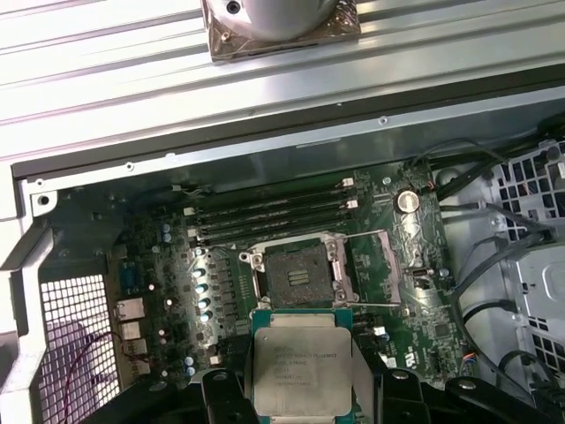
Comparing point (265,180) with point (425,105), the object at greater depth is point (265,180).
Seen from the camera, point (292,129) lies at a depth of 0.187 meters.
Point (304,268) appears at a camera distance of 0.325 meters.
The vector from point (265,180) to point (276,41) has a length of 0.153 meters.
Seen from the camera, point (276,41) lies at a depth of 0.361 meters.
The scene depth at point (36,105) is 0.367 meters.
Point (410,178) appears at a camera distance of 0.333 meters.
